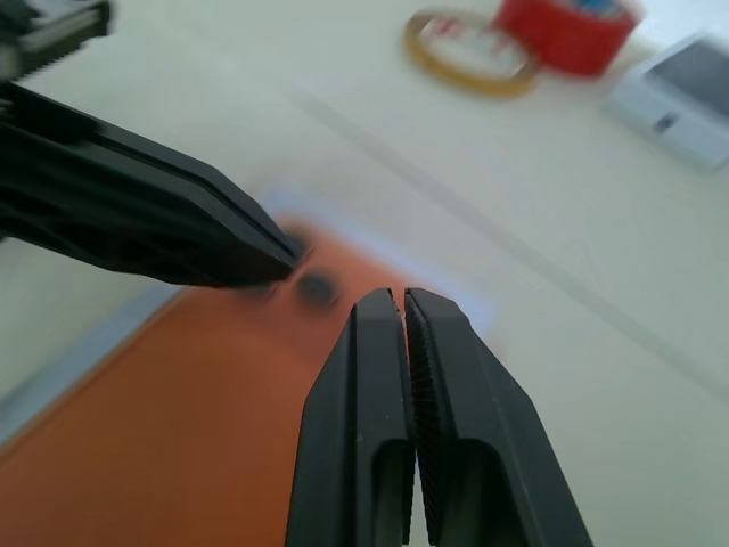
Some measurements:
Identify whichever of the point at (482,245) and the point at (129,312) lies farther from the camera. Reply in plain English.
Between the point at (482,245) and the point at (129,312), the object deeper in the scene is the point at (482,245).

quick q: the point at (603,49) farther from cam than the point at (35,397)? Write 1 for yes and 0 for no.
1

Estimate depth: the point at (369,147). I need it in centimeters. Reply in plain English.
In camera coordinates, the point at (369,147) has a depth of 26.6 centimetres.

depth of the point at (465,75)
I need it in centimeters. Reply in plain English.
Looking through the camera, the point at (465,75) is about 33.0 centimetres away.

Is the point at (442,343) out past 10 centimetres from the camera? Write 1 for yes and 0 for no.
0

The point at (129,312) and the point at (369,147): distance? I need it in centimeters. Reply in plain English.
A string stretched from the point at (129,312) to the point at (369,147) would measure 16.2 centimetres.

